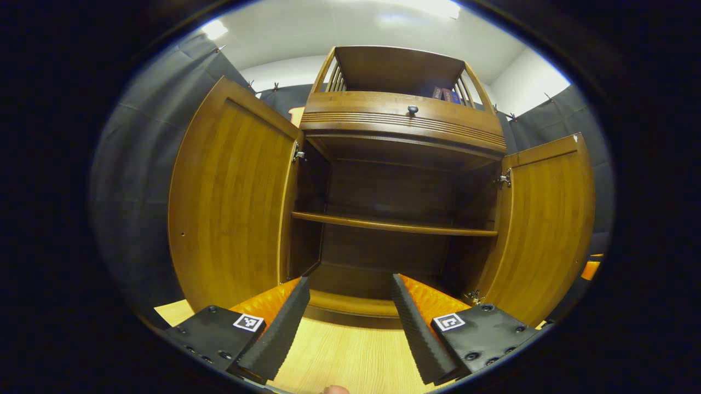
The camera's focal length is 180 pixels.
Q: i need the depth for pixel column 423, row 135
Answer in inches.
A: 14.6 in
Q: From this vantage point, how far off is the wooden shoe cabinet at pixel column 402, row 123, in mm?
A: 381 mm
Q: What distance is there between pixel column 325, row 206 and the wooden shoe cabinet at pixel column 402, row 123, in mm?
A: 510 mm
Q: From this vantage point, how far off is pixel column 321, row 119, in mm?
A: 416 mm
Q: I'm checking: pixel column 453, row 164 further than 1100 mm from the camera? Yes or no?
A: no
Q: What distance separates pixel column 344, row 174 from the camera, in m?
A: 0.752 m
